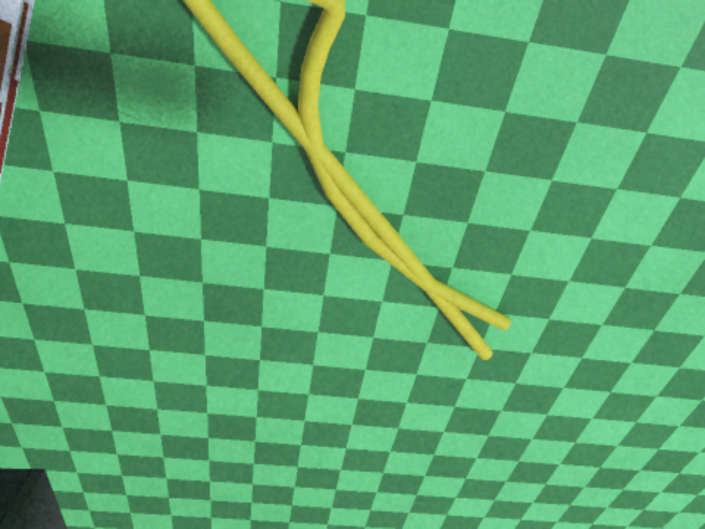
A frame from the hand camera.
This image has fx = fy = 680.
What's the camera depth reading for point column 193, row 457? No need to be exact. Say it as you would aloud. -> three hundred thirty-seven millimetres
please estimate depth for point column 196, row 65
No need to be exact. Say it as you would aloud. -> one hundred eighty-six millimetres
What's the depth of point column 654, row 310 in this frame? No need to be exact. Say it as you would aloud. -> two hundred fifty-one millimetres
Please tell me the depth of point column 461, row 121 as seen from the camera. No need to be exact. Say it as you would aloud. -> one hundred ninety-five millimetres
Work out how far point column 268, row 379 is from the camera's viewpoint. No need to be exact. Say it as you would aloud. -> two hundred eighty-nine millimetres
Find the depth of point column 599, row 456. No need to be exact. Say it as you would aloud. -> three hundred thirty millimetres
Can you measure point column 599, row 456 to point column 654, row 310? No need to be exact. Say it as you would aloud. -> one hundred eleven millimetres
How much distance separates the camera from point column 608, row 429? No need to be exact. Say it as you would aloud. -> three hundred twelve millimetres
